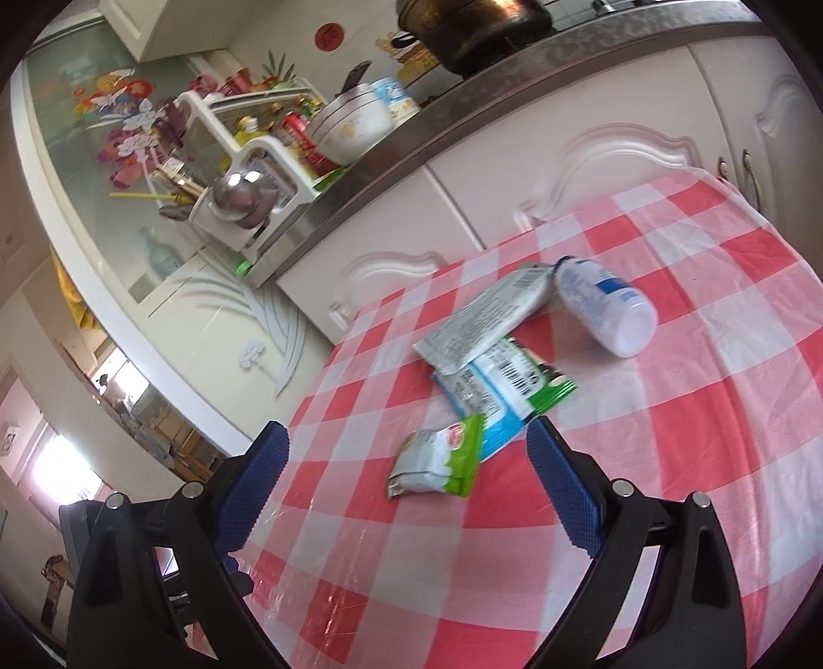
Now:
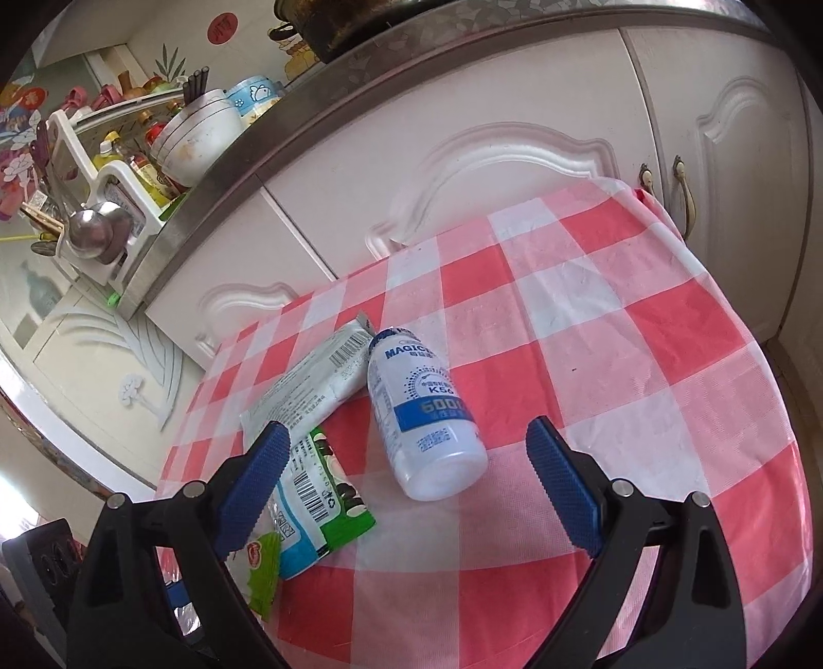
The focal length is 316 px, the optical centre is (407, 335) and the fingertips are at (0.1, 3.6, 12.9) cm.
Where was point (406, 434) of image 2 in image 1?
[610, 295]
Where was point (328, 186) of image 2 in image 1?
[483, 167]
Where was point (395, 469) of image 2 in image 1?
[601, 327]
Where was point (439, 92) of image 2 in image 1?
[569, 98]
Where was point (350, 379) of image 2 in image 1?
[538, 294]
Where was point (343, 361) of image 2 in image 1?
[529, 283]
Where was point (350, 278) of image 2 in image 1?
[500, 246]
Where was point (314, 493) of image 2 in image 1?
[517, 375]
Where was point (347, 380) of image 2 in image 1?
[536, 293]
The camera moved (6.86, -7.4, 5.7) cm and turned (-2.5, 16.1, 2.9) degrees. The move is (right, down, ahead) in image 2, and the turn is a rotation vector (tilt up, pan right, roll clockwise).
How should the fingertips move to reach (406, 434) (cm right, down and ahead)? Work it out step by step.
Same point in image 1: (610, 295)
Lens distortion: too large to triangulate
Depth by eye ~ 12.1 cm
Right of the camera = (x - centre x) * depth / focal length = (406 - 407) * 12.1 / 316 = 0.0 cm
Down from the camera = (y - centre y) * depth / focal length = (434 - 335) * 12.1 / 316 = 3.8 cm
From the fingertips = (right, down, depth) - fingertips = (0.0, 3.8, 12.1) - (0.1, 3.6, 12.9) = (-0.1, 0.2, -0.8) cm
Is that point where the fingertips would close? yes
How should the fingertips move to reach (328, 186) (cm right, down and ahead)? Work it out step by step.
Same point in image 1: (483, 167)
Lens distortion: too large to triangulate
Depth by eye ~ 29.4 cm
Right of the camera ~ -8.2 cm
Down from the camera ~ -15.5 cm
From the fingertips = (right, down, depth) - fingertips = (-8.2, -15.5, 29.4) - (0.1, 3.6, 12.9) = (-8.3, -19.1, 16.5) cm
Is that point where the fingertips would close? no
